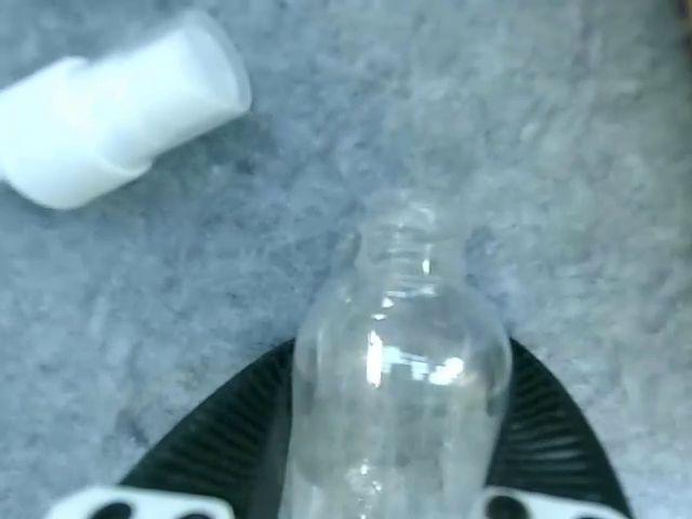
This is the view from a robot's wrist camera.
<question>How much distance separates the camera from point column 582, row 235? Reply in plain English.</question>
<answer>Looking through the camera, point column 582, row 235 is about 0.100 meters away.</answer>
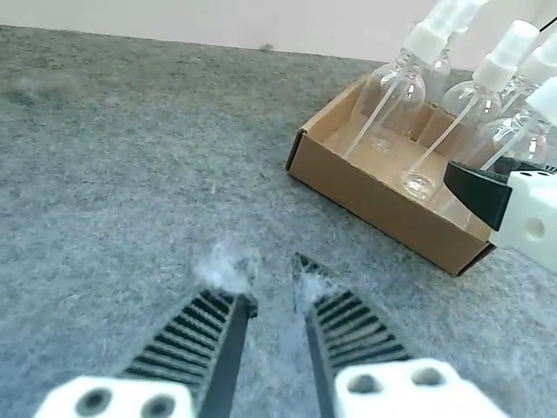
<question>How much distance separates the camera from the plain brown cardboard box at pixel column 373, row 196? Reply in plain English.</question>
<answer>Looking through the camera, the plain brown cardboard box at pixel column 373, row 196 is about 0.276 meters away.</answer>
